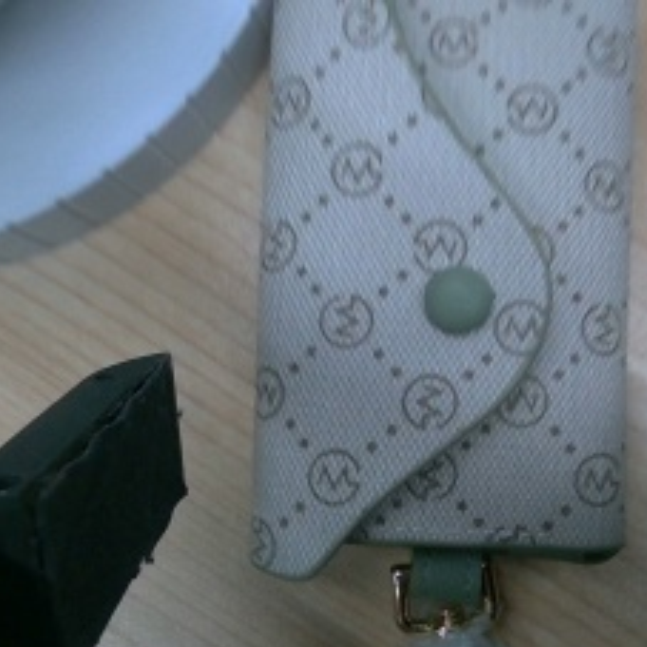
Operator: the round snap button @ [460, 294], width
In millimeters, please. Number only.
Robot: 10
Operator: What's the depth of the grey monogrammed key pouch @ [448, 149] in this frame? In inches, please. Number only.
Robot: 3.8
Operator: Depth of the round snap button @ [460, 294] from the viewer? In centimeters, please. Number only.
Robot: 9.5
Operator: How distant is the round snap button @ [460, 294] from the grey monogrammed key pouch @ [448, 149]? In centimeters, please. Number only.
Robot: 2.3
